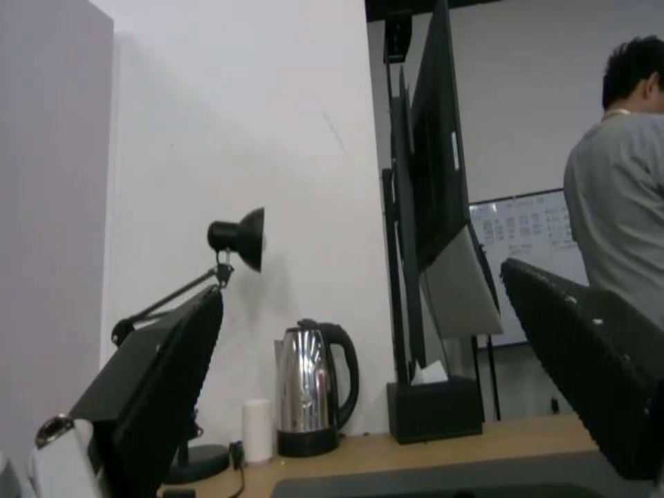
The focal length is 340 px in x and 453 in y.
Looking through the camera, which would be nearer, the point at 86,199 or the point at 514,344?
the point at 86,199

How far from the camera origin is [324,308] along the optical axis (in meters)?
0.944

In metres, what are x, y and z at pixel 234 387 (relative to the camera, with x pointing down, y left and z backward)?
(0.283, 0.270, -0.932)

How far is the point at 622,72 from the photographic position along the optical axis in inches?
49.58

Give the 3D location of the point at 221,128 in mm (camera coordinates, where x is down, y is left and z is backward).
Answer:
(-292, 344, -1046)

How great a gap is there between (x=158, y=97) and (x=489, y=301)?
167.8 centimetres

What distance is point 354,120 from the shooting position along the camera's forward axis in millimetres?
1014

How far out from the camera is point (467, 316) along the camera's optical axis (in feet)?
6.378

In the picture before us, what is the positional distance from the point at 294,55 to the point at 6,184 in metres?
0.785

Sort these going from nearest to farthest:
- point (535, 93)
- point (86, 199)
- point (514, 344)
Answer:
point (86, 199) → point (514, 344) → point (535, 93)

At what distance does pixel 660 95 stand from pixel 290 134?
4.470 feet

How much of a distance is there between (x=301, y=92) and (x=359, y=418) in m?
0.742

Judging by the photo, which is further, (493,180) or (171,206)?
(493,180)

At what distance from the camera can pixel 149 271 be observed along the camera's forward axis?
1.002m

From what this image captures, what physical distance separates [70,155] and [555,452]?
129.0 centimetres

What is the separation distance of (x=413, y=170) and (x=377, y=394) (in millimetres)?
638

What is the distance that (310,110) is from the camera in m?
1.030

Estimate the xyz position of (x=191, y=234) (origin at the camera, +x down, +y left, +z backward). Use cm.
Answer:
(-4.0, 42.3, -100.7)

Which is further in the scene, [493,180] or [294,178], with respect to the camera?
[493,180]

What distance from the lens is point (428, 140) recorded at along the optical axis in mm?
1095

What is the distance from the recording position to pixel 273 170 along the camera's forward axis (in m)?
1.013

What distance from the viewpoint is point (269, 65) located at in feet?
3.482

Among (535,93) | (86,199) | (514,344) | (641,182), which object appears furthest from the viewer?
(535,93)
